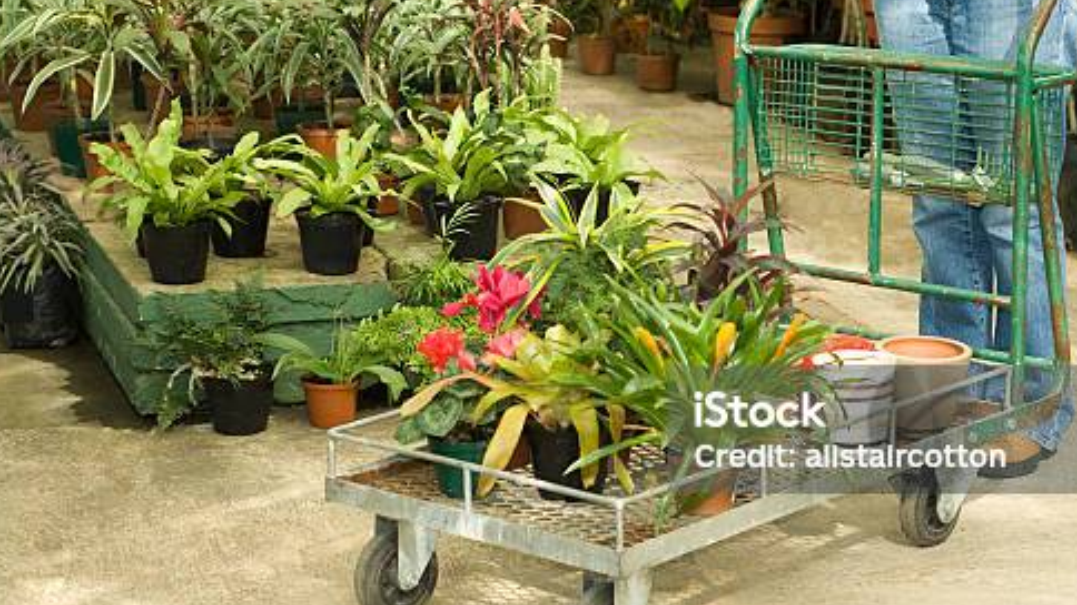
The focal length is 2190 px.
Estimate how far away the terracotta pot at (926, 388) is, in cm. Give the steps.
Endpoints: (917, 334), (917, 439)
True span ≈ 18.4 cm
Span in the image = 439 - 334 = 105 px
Depth = focal length * true span / span in the image = 2190 * 18.4 / 105 = 383.8 cm
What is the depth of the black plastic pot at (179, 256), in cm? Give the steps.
Endpoints: (142, 252), (209, 252)
True span ≈ 14.8 cm
Span in the image = 209 - 142 = 67 px
Depth = focal length * true span / span in the image = 2190 * 14.8 / 67 = 483.8 cm
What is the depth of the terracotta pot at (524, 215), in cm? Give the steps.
Endpoints: (502, 225), (547, 225)
True span ≈ 10.7 cm
Span in the image = 547 - 502 = 45 px
Depth = focal length * true span / span in the image = 2190 * 10.7 / 45 = 520.7 cm
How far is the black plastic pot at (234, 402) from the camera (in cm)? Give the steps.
Endpoints: (206, 405), (272, 405)
True span ≈ 14.2 cm
Span in the image = 272 - 206 = 66 px
Depth = focal length * true span / span in the image = 2190 * 14.2 / 66 = 471.2 cm
